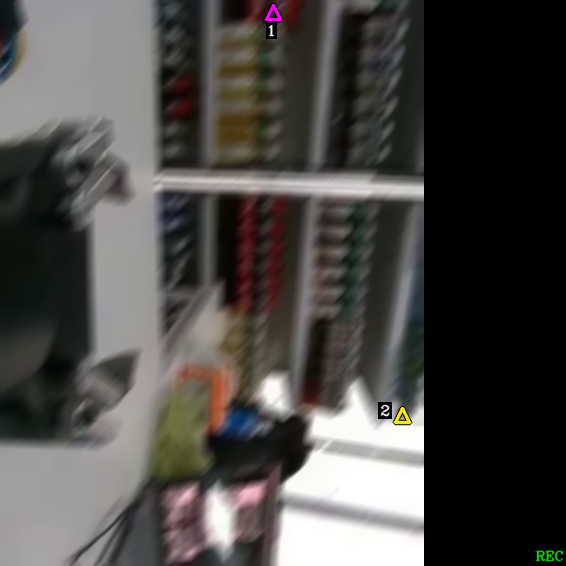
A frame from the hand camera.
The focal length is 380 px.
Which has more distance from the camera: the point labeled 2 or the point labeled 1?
The point labeled 2.
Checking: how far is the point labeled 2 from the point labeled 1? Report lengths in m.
1.53 meters.
